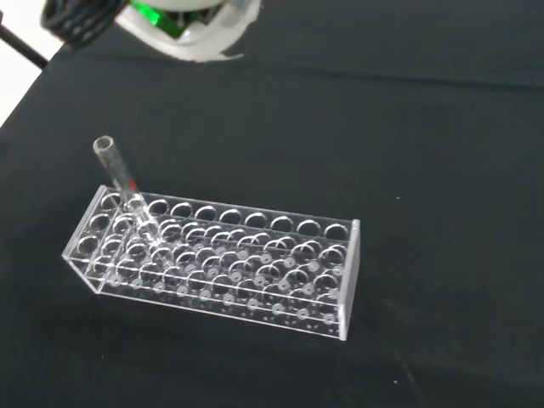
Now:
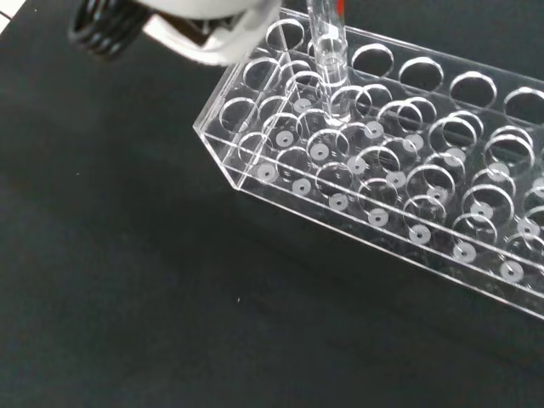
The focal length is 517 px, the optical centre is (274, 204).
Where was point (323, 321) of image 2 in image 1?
[153, 358]
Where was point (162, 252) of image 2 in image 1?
[51, 341]
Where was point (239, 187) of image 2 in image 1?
[99, 291]
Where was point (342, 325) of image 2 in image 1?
[164, 357]
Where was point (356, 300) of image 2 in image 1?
[172, 341]
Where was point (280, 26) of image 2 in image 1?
[111, 197]
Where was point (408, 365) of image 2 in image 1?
[202, 370]
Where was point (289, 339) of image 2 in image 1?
[133, 373]
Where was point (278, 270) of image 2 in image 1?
[125, 335]
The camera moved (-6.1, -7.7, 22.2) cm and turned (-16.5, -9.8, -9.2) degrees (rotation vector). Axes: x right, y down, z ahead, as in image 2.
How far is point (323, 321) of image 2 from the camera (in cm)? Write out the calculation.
Match in image 1: (153, 358)
Lens distortion: small
Corrected for the turn = (153, 358) rotated by (16.5, 9.8, 9.2) degrees = (237, 190)
Parallax in y = 190 − 321 = -131 px
Pixels from centre = 190 − 204 = -14 px
Depth = (focal length × move down − pixels from centre × move ahead) ÷ parallax = (517 × (-7.7) − (-14) × 22.2) ÷ (-131) = (-3980.9 − (-310.8)) ÷ (-131) = -3670.1 ÷ (-131) = 28.0 cm
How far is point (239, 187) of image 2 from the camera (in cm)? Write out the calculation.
Match in image 1: (99, 291)
Lens distortion: small
Corrected for the turn = (99, 291) rotated by (16.5, 9.8, 9.2) degrees = (194, 120)
Parallax in y = 120 − 187 = -67 px
Pixels from centre = 120 − 204 = -84 px
Depth = (focal length × move down − pixels from centre × move ahead) ÷ parallax = (517 × (-7.7) − (-84) × 22.2) ÷ (-67) = (-3980.9 − (-1864.8)) ÷ (-67) = -2116.1 ÷ (-67) = 31.6 cm
